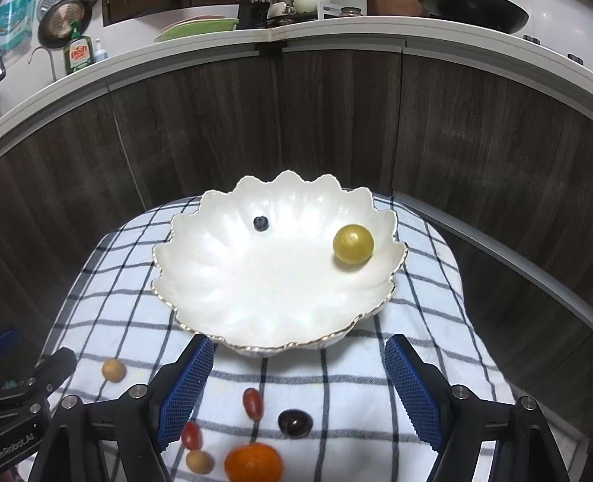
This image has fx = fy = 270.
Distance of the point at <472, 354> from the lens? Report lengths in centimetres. 21.3 centimetres, roughly.
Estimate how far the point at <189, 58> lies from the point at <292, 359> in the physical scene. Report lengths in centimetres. 64.6 centimetres or so.
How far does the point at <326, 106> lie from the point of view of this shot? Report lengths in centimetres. 59.6 centimetres from the camera.
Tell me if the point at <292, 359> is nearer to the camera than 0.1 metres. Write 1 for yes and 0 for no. 0
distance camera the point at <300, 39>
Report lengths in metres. Depth: 0.529 metres.
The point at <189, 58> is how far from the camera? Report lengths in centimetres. I'd estimate 48.0 centimetres.
